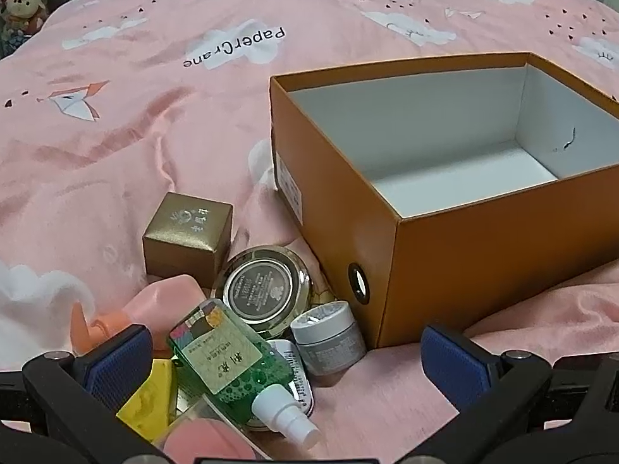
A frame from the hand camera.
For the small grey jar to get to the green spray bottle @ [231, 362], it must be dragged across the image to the left.
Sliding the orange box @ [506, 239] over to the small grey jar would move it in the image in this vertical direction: down.
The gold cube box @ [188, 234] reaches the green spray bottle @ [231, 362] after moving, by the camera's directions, 0.043 metres to the right, 0.070 metres down and 0.096 metres back.
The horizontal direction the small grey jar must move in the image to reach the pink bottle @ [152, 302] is left.
